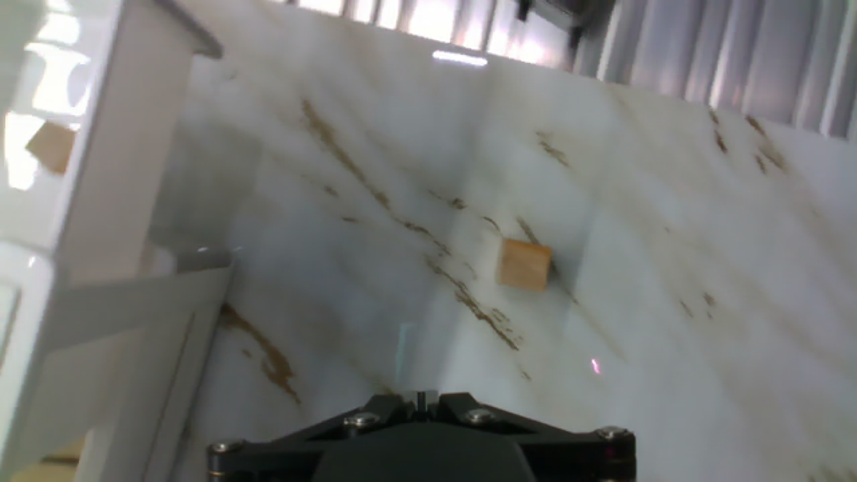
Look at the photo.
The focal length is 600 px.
> Would the tiny tan wooden cube near (525,259) go between two walls 5 cm apart? (yes/no)
Yes.
